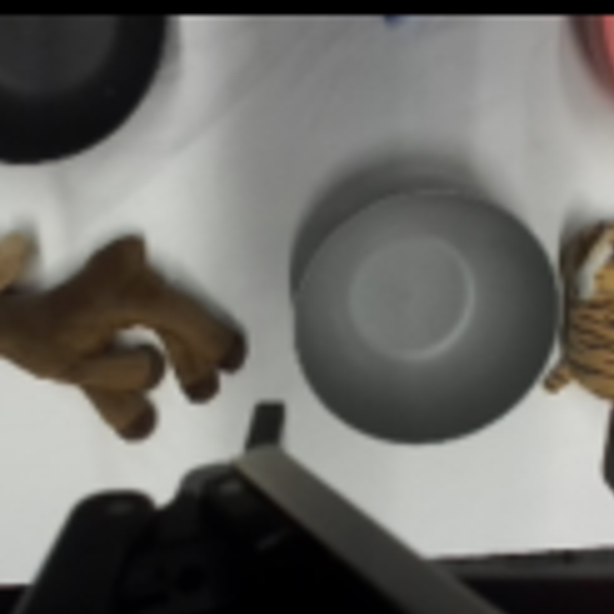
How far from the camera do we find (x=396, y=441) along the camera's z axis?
41.3cm

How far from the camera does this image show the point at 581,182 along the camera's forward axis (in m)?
0.423

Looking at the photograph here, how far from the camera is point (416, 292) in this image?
0.435m

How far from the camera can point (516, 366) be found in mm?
415

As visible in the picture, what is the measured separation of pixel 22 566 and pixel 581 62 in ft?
1.862

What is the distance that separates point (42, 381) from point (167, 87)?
23.0 cm

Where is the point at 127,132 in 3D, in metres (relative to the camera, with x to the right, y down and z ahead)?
(-0.118, -0.115, 0.407)

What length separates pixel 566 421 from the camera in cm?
47.5

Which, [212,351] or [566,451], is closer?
[212,351]

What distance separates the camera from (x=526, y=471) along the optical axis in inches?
19.14

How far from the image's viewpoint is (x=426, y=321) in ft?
1.448

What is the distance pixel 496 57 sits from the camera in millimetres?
399

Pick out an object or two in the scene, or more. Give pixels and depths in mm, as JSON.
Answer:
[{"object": "grey bowl", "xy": [426, 316], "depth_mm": 440}]

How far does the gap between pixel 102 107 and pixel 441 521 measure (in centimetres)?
40.4

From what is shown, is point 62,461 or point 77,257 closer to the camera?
point 77,257

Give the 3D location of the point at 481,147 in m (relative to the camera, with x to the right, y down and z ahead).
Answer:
(0.119, -0.109, 0.414)

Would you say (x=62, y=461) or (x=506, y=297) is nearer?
(x=506, y=297)

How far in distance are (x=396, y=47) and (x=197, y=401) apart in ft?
0.908
